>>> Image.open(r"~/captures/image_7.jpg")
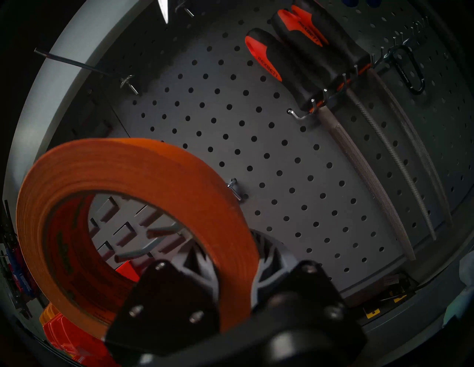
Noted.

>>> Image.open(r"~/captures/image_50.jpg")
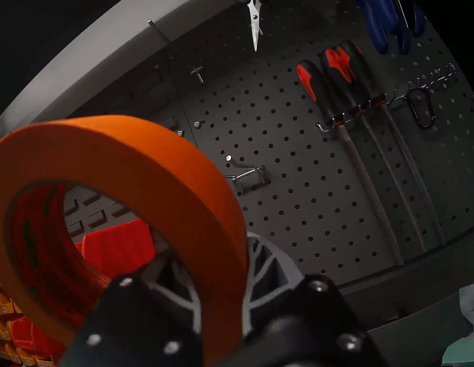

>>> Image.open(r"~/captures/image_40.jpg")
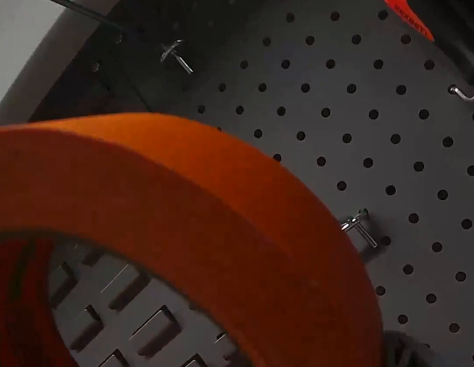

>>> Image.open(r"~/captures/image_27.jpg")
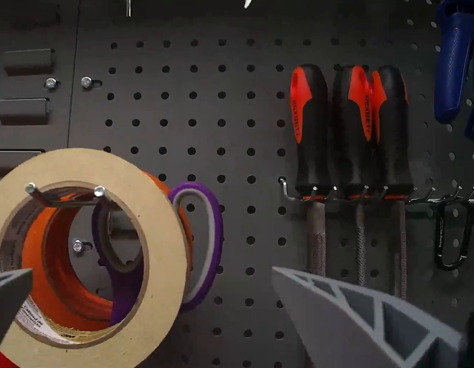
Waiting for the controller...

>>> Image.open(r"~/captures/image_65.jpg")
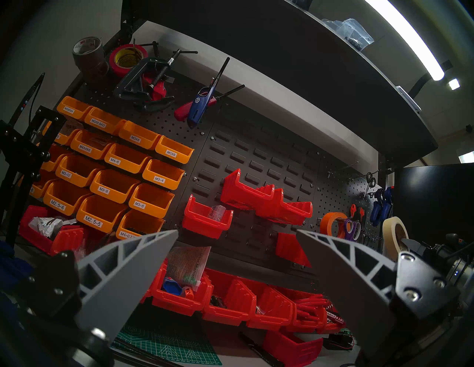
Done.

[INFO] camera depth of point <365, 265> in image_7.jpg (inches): 8.0
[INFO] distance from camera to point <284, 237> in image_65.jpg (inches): 22.2
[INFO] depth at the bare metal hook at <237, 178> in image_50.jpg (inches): 14.5
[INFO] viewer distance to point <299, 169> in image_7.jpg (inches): 8.1
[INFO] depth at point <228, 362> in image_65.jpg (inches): 12.5
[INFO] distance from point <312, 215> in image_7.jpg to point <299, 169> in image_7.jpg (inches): 2.3
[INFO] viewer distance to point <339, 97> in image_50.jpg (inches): 12.3
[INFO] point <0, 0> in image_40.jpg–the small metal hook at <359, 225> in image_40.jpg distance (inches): 27.6
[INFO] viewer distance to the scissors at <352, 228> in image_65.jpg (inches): 22.6
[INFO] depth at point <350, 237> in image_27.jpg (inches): 12.0
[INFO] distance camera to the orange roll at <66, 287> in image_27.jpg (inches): 8.4
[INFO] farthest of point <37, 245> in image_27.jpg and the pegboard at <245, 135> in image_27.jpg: pegboard at <245, 135> in image_27.jpg
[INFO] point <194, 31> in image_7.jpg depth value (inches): 8.2
